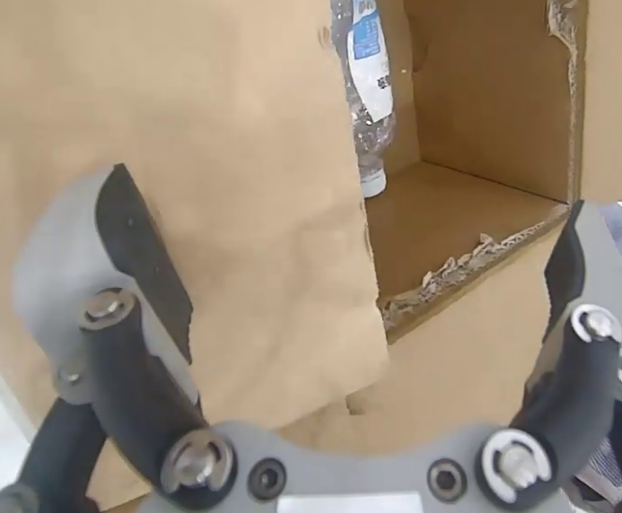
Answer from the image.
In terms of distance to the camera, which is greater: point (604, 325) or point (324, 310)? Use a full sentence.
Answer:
Of point (604, 325) and point (324, 310), the one sitting further away is point (324, 310).
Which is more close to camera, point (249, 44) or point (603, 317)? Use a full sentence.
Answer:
Looking at point (249, 44) and point (603, 317), the camera sits closer to point (603, 317).
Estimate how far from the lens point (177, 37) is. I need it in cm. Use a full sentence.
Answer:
In camera coordinates, point (177, 37) has a depth of 11.3 centimeters.
